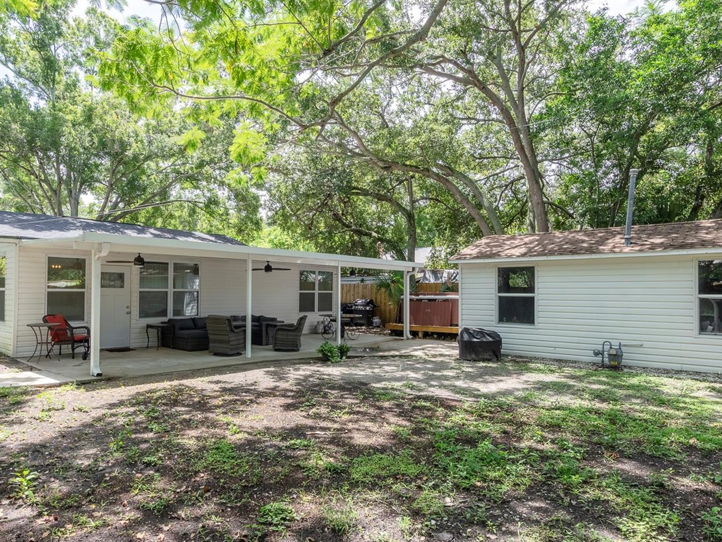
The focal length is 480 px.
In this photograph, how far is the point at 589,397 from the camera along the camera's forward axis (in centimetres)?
696

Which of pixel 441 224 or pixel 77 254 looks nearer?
pixel 77 254

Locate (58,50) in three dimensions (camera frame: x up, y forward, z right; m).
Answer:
(9.14, 19.15, -12.55)

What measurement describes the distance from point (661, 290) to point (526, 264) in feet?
8.27

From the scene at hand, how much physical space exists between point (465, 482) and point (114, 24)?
690cm

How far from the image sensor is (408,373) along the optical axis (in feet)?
29.1

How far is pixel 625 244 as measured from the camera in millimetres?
9836

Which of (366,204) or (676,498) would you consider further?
(366,204)

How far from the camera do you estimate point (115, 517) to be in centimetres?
302

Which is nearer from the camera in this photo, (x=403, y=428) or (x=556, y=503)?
(x=556, y=503)

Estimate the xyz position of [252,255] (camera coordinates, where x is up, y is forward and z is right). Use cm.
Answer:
(32, 989, -228)

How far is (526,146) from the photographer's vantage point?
15828mm

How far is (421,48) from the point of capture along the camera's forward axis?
1275cm

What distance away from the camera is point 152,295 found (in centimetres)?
1123

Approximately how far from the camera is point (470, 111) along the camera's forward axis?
1752 centimetres

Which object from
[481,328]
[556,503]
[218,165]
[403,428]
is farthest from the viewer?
[218,165]

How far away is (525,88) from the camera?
53.8ft

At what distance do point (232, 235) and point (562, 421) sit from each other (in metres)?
19.7

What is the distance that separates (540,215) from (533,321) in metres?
5.86

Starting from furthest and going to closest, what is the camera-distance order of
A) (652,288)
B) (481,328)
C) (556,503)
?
(481,328) → (652,288) → (556,503)

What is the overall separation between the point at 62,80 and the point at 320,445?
20.9m

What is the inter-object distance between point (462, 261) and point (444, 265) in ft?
39.0

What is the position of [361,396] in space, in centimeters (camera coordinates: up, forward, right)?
(-178, 676, -1)
